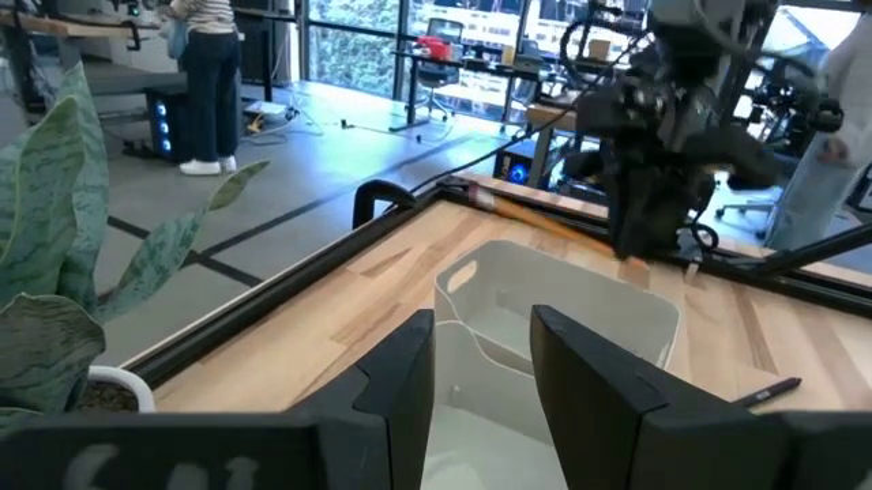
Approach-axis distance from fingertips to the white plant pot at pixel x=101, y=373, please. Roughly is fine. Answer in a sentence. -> The remaining forward travel before the fingers are even with the white plant pot at pixel x=101, y=373 is 118 mm.
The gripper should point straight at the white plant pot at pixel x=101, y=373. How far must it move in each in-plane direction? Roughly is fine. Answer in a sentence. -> In the plane at right angles to the fingers, the tool must move to align with the white plant pot at pixel x=101, y=373 by 209 mm to the left and 100 mm down.
